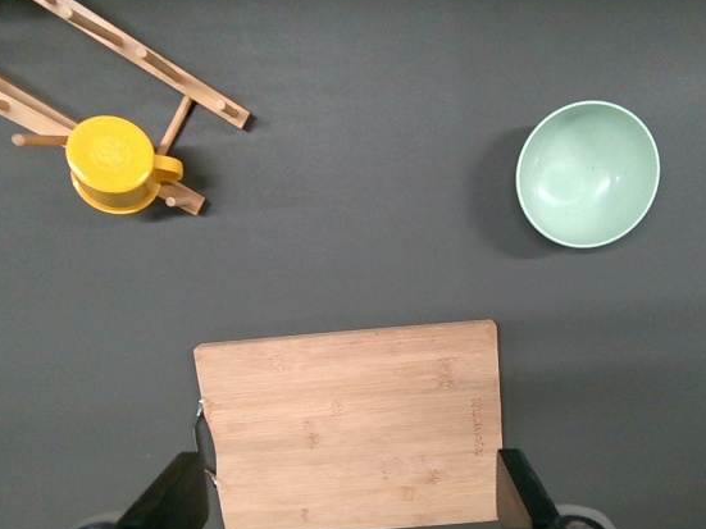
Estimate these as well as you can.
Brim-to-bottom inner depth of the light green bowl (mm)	38 millimetres
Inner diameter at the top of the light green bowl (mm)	124 millimetres
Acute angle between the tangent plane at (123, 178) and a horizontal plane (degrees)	28°
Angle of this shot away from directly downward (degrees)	8°
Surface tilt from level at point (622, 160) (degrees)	44°
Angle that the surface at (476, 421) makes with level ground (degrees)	1°
